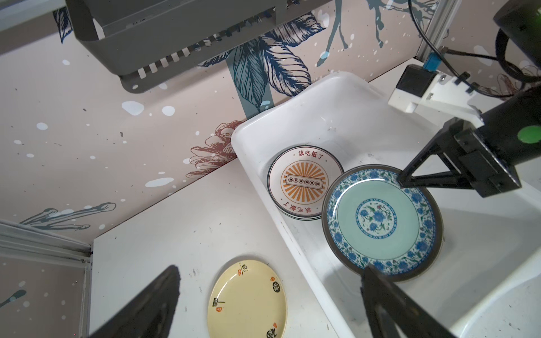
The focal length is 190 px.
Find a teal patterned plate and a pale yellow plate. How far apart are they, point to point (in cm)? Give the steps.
Teal patterned plate: pixel (382, 221), depth ≈ 27.9 cm
Pale yellow plate: pixel (246, 311), depth ≈ 36.2 cm
Difference in the image plane ≈ 27.8 cm
Depth difference = 36.2 − 27.9 = 8.3 cm
Distance = √(difference in the image plane² + depth difference²) = √(27.8² + 8.3²) = 29.0 cm
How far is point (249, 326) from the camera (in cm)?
34.9
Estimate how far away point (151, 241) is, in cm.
47.5
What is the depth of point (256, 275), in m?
0.39
